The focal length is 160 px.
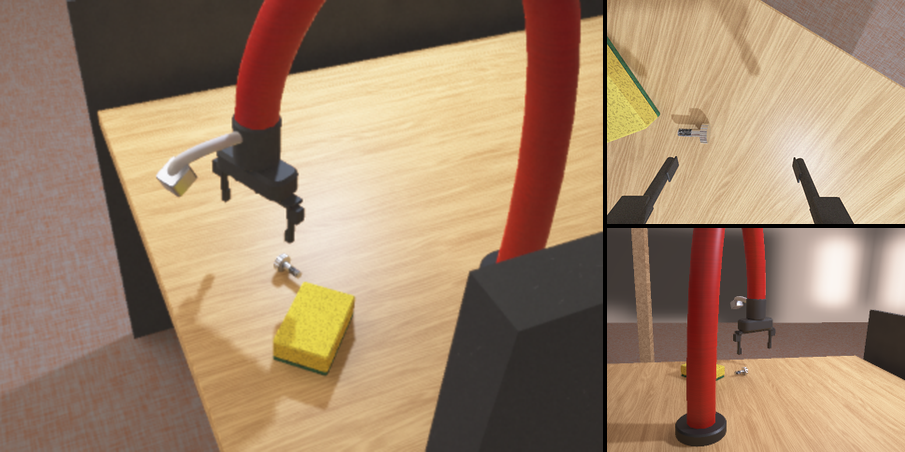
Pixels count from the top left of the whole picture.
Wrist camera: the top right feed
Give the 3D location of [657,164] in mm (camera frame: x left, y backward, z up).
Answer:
(140, -223, -75)

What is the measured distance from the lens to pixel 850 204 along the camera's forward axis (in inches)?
11.17

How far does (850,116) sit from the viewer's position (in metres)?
0.208

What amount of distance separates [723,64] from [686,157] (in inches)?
5.42

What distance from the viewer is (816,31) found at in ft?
2.422

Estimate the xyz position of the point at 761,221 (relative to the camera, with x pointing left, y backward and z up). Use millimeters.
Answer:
(-9, -293, -197)

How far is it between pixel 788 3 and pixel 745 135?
69.6 cm

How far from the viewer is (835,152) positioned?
232 mm

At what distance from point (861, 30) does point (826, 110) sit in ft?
2.511

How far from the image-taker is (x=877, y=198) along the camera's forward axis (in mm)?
281

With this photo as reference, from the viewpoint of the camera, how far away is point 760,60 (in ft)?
0.560

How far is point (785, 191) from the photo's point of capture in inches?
10.30

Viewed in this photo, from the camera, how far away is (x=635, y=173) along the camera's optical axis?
227 millimetres
